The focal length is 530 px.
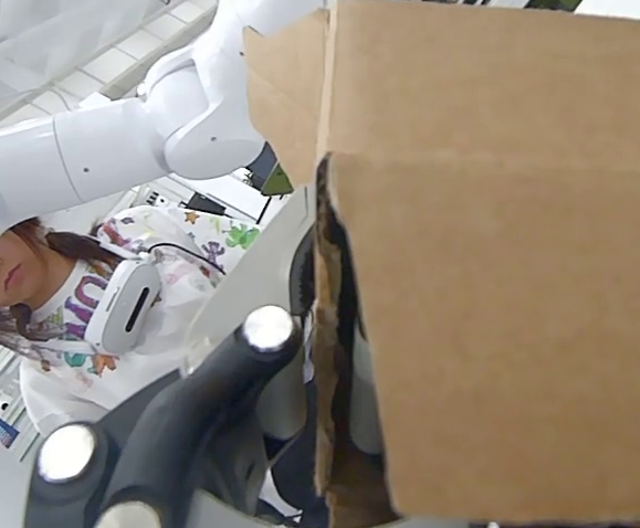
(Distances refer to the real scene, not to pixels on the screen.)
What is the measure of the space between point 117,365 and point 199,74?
57.4 cm

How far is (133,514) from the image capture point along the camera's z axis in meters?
0.07

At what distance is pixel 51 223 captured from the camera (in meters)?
0.89

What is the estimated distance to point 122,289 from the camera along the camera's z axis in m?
0.86

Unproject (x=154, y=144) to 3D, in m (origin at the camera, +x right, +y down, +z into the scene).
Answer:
(-0.154, -0.113, 0.488)

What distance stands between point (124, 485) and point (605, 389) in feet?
0.19

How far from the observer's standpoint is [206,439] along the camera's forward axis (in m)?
0.08

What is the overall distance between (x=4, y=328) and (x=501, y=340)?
3.138ft

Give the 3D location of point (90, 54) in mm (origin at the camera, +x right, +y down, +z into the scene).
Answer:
(-2543, -2307, 5639)

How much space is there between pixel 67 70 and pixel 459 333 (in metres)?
6.44

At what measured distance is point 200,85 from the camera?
0.45 meters

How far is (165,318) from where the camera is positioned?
2.945ft

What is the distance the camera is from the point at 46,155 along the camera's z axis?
481mm

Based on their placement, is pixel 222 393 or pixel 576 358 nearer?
pixel 576 358

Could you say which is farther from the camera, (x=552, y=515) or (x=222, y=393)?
(x=222, y=393)

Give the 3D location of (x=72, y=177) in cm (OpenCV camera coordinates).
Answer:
(-22.8, -8.2, 49.1)

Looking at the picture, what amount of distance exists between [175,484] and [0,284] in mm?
880

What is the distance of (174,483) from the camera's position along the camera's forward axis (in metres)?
0.07

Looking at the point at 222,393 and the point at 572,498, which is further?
the point at 222,393

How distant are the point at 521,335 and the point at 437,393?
1.1cm

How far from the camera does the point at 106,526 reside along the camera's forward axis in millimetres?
67
